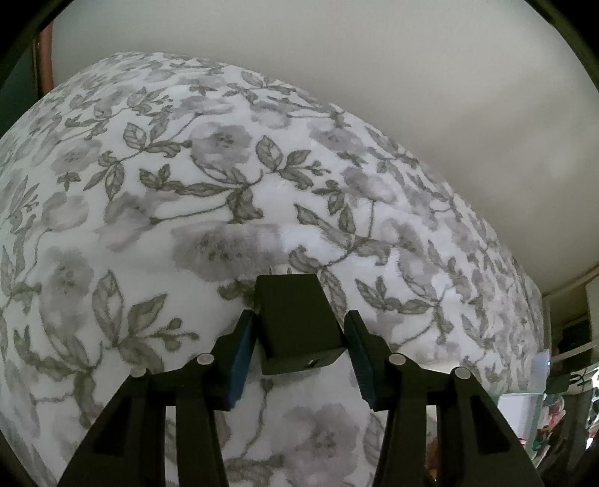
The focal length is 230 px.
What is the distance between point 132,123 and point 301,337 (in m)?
0.268

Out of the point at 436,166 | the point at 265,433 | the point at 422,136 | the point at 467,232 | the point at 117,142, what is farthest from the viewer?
the point at 436,166

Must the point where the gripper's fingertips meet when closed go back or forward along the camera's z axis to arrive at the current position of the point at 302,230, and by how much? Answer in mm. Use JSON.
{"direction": "forward", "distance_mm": 40}

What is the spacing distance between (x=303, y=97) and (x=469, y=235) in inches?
12.33

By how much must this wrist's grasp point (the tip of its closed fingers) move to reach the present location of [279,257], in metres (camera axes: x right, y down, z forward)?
(-0.013, -0.035, 0.030)

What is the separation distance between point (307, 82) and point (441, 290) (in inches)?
14.07

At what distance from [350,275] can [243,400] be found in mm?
117

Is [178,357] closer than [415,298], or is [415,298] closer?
[178,357]

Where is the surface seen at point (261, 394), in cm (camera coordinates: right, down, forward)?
(-2.2, 8.3, 12.1)

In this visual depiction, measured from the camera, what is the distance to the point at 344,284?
0.169 m

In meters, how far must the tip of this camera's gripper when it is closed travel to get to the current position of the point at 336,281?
0.050

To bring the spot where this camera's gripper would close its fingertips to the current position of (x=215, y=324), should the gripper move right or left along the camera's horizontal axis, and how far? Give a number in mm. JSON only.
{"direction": "left", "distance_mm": 51}

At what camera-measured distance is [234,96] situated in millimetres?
231

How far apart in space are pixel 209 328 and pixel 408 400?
11.5cm

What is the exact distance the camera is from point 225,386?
6.3 centimetres

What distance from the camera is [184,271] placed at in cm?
13.4

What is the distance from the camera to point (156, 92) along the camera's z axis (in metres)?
0.199

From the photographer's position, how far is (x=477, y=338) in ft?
0.637

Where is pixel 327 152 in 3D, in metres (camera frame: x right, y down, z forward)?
(0.031, -0.113, 0.229)

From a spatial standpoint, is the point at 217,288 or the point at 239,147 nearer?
the point at 217,288

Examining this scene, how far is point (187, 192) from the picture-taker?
6.27 inches

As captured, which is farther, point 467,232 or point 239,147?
point 467,232

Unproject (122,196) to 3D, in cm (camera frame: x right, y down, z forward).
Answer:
(-14.0, -4.9, 13.9)

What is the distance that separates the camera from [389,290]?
0.591ft

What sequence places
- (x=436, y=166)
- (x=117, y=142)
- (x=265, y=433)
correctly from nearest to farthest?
(x=265, y=433) → (x=117, y=142) → (x=436, y=166)

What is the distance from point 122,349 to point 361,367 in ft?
0.442

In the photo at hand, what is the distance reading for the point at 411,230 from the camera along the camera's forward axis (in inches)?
8.69
